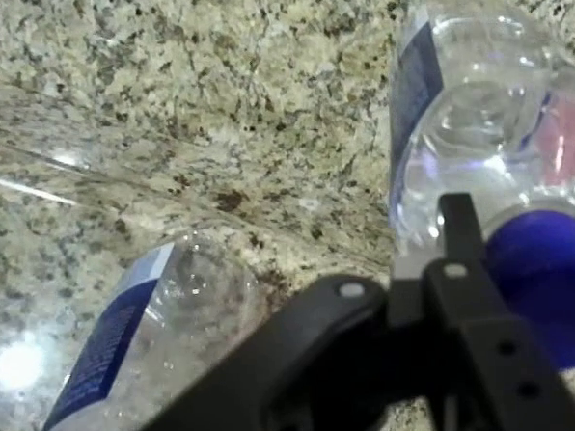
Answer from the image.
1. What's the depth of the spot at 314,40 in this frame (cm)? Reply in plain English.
The estimated depth of the spot at 314,40 from the camera is 43.7 cm.
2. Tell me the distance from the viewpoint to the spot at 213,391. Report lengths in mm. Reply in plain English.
Along the camera's viewing axis, the spot at 213,391 is 99 mm out.
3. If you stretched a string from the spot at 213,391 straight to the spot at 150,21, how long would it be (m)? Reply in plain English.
Taking depth into account, the spot at 213,391 and the spot at 150,21 are 0.377 m apart.
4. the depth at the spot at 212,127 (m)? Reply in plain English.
The estimated depth of the spot at 212,127 from the camera is 0.472 m.
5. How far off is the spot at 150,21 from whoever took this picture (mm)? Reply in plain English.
The spot at 150,21 is at a depth of 442 mm.
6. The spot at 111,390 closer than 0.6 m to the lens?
Yes.
